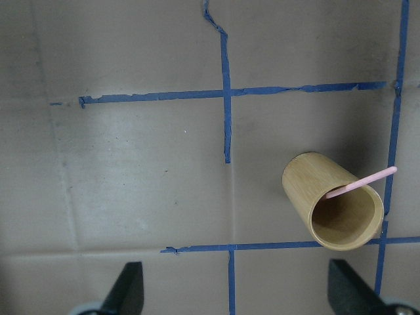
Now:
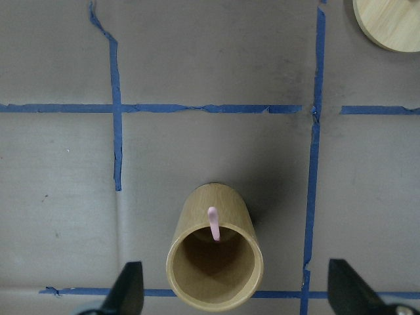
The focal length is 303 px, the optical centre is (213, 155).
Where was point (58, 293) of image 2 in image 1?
[176, 251]
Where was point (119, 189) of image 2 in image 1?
[229, 162]
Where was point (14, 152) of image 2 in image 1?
[138, 135]
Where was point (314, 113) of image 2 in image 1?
[396, 87]
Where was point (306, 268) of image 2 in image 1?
[385, 219]
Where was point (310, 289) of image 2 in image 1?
[387, 236]
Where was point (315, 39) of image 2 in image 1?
[399, 23]
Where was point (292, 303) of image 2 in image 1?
[372, 248]
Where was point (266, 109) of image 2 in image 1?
[356, 86]
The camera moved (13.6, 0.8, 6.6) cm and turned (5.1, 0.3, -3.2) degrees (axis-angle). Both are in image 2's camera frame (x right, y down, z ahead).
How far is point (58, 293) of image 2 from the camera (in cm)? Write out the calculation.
In image 1: (176, 251)
Lens distortion: small
With the camera's turn undone = (176, 251) rotated by (-5.1, -0.3, 3.2) degrees = (167, 279)
Shift in x = 167 − 58 = 109 px
Pixels from centre = 167 − 213 = -46 px
Depth = (focal length × move right − pixels from centre × move ahead) ÷ shift = (303 × 13.6 − (-46) × 6.6) ÷ 109 = (4120.8 − (-303.6)) ÷ 109 = 4424.4 ÷ 109 = 40.6 cm
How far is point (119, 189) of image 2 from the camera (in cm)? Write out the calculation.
In image 1: (229, 162)
Lens distortion: small
With the camera's turn undone = (229, 162) rotated by (-5.1, -0.3, 3.2) degrees = (226, 190)
Shift in x = 226 − 119 = 107 px
Pixels from centre = 226 − 213 = 13 px
Depth = (focal length × move right − pixels from centre × move ahead) ÷ shift = (303 × 13.6 − 13 × 6.6) ÷ 107 = (4120.8 − 85.8) ÷ 107 = 4035 ÷ 107 = 37.7 cm
